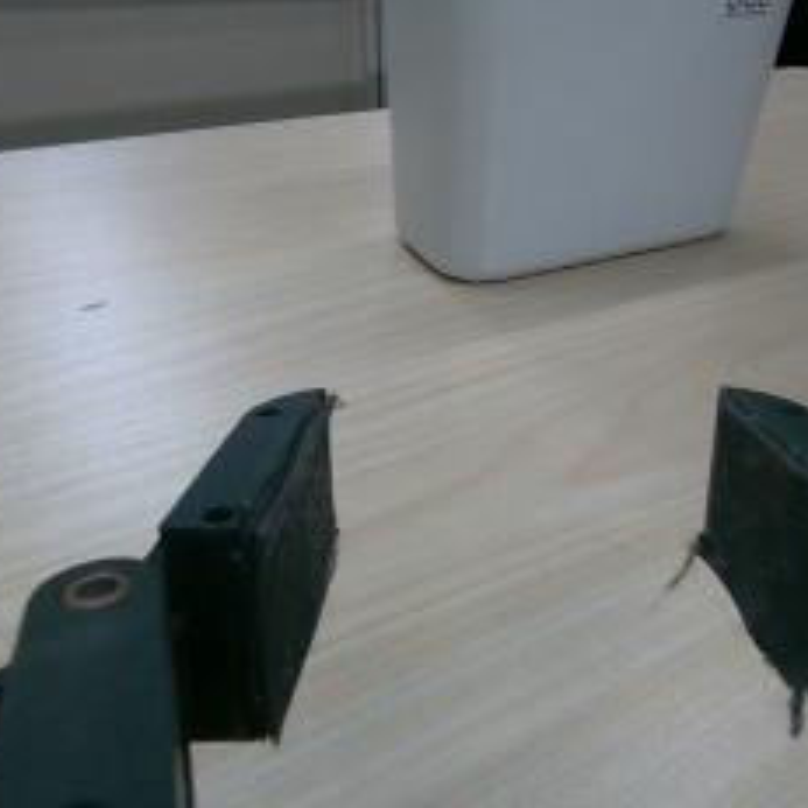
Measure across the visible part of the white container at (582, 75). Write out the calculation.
True size ≈ 13.8 cm
Opposite edges: (393, 124), (753, 124)
Size in the image = 753 − 393 = 360 px
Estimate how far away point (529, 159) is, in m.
0.255
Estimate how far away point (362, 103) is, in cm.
166.1
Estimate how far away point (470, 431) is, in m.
0.207
